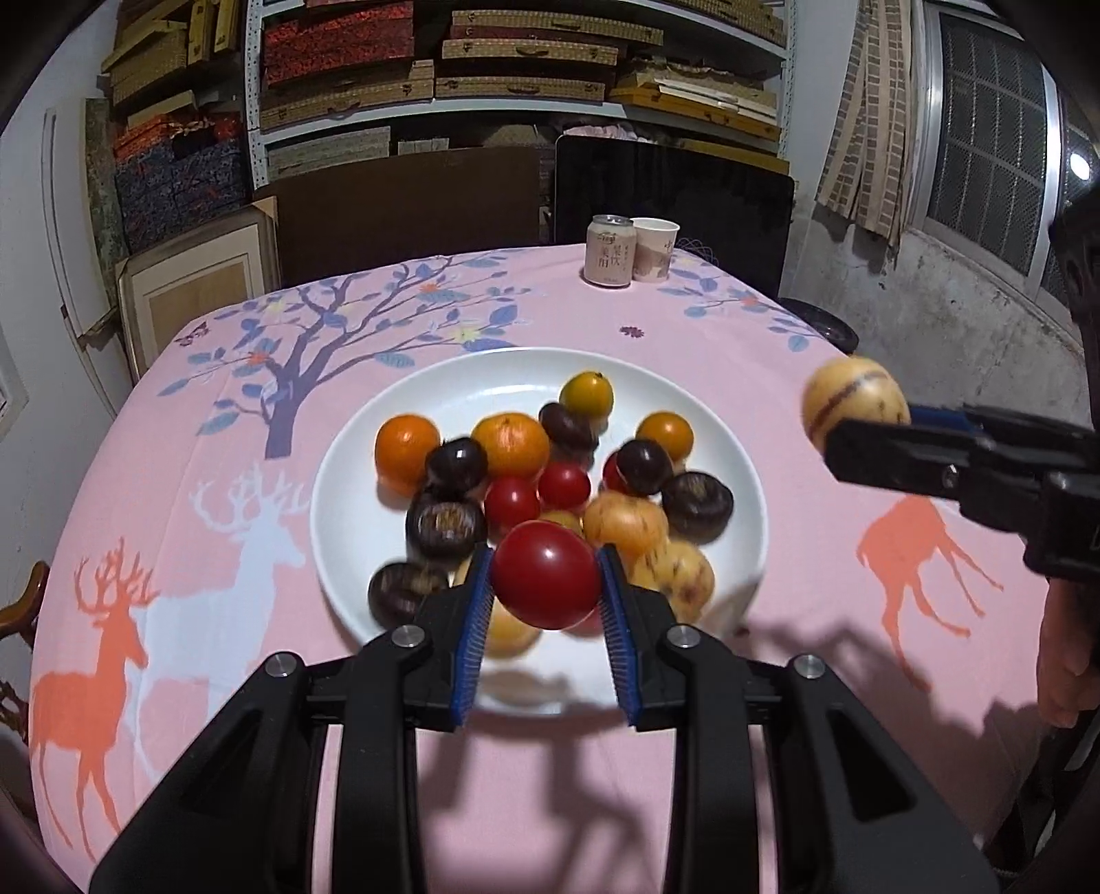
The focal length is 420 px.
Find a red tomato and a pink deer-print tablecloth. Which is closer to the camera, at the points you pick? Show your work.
Red tomato: pixel (547, 575), depth ≈ 10.3 cm
Pink deer-print tablecloth: pixel (207, 551), depth ≈ 20.3 cm
Compare the depths: 10.3 < 20.3
Answer: red tomato
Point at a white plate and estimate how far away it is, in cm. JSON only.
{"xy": [357, 463], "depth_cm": 24.3}
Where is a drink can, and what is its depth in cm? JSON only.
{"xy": [609, 249], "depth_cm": 49.0}
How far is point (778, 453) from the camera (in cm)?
30.1
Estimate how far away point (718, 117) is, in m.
1.042
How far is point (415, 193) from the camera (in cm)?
105.8
